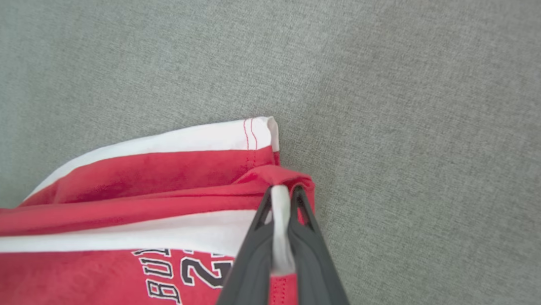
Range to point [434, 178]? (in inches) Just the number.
4.7
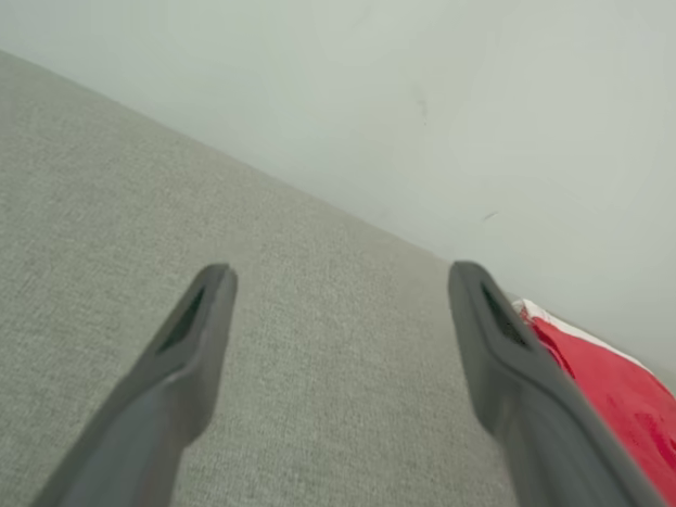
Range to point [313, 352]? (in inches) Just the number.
10.5
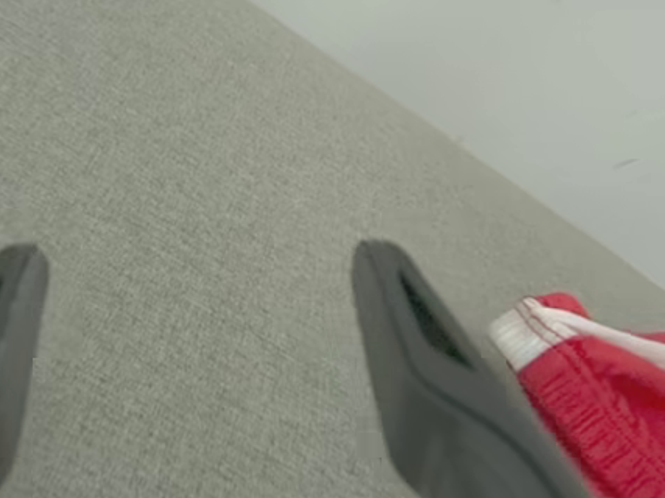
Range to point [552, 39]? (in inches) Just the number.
23.7
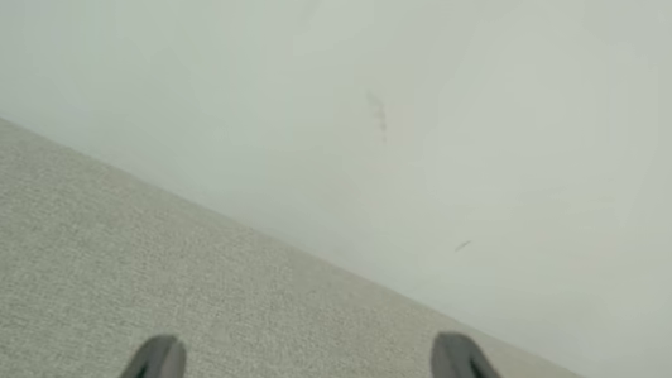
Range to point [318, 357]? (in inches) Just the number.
11.9
